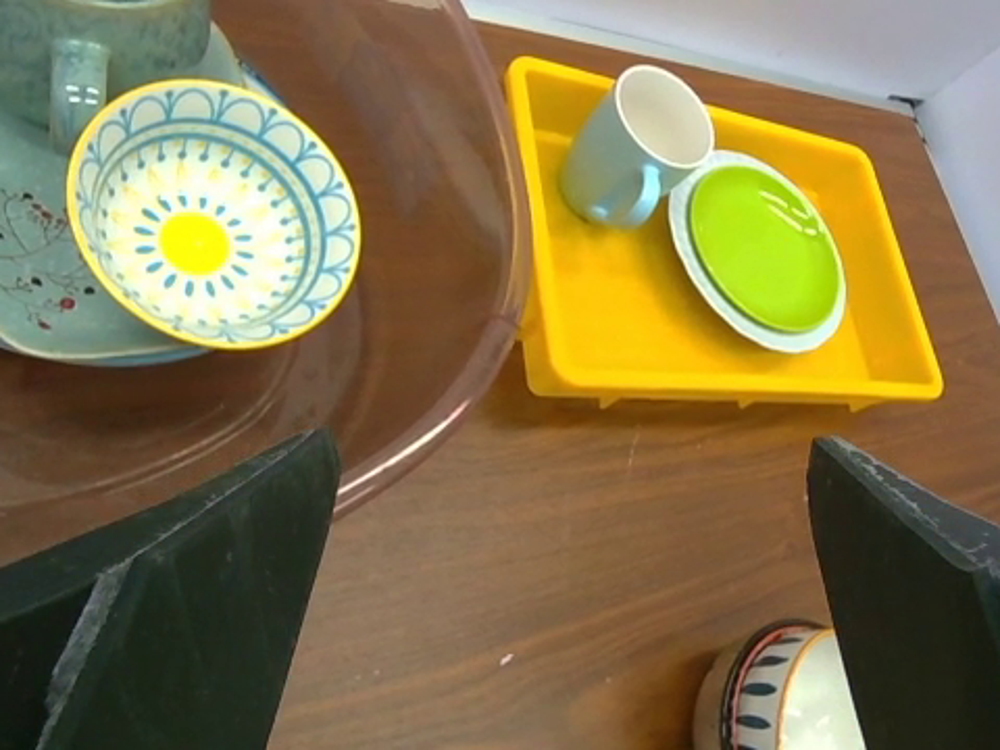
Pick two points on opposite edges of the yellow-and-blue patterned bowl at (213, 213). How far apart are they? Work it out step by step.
True span ≈ 12.1 cm
Edge pixels: (106, 106), (319, 319)
Apparent span = √((319 - 106)² + (319 - 106)²) = 301 px
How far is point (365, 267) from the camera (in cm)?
51.0
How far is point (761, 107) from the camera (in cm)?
81.2
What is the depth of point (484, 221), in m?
0.40
